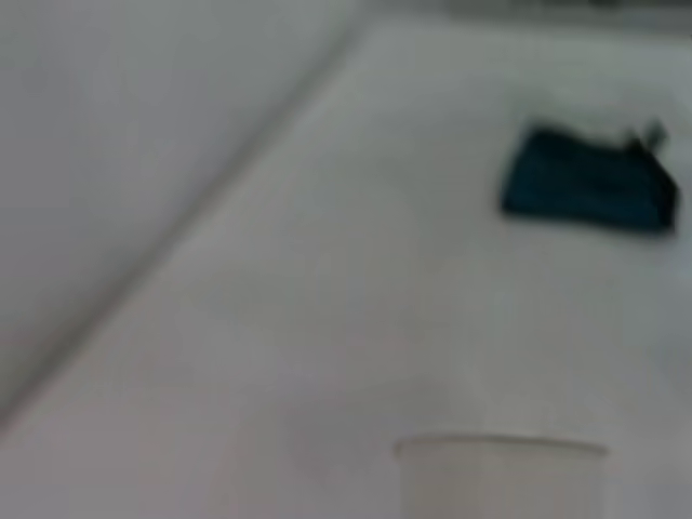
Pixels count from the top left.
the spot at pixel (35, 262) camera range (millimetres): 382
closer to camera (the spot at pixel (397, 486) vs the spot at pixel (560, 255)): spot at pixel (397, 486)
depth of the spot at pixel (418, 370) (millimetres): 389
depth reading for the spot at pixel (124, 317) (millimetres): 443
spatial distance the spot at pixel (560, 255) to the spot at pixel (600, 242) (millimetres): 34
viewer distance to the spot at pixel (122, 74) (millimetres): 426
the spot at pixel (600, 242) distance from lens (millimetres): 477
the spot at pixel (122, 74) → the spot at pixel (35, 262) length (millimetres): 133
